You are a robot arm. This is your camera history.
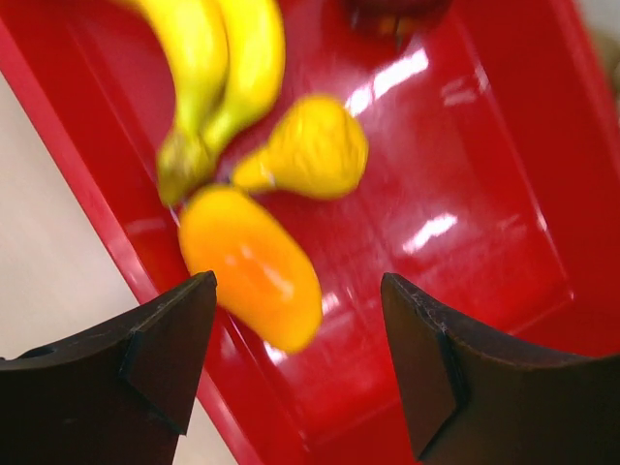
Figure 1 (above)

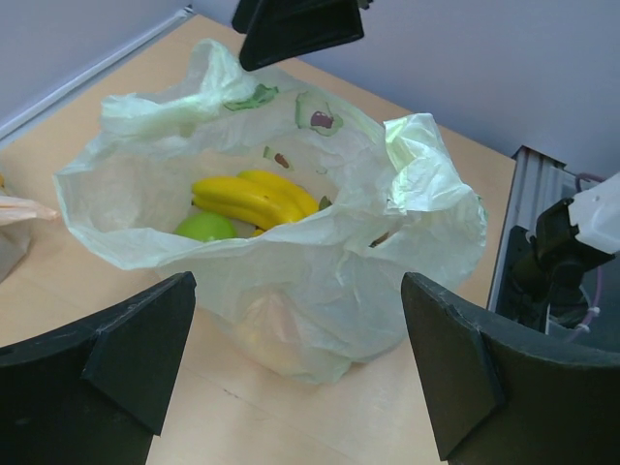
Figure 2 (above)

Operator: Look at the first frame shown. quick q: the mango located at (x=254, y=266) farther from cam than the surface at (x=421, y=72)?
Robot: No
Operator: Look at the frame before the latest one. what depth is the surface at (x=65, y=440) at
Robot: About 2.5 inches
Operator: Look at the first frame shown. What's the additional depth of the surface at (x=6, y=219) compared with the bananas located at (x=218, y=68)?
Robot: About 2.0 inches
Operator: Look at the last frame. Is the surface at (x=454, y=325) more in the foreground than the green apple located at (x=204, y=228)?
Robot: Yes
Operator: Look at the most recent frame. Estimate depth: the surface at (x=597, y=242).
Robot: About 16.5 inches
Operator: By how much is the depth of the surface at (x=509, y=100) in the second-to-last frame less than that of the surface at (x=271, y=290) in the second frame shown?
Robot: 3.0 inches
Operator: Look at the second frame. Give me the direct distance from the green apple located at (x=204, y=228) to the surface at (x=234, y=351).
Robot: About 5.8 inches
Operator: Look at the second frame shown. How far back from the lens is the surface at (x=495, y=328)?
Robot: About 3.4 inches
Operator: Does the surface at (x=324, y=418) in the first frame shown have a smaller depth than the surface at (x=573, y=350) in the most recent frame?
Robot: No
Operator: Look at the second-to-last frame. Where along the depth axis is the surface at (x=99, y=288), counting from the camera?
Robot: About 10.5 inches
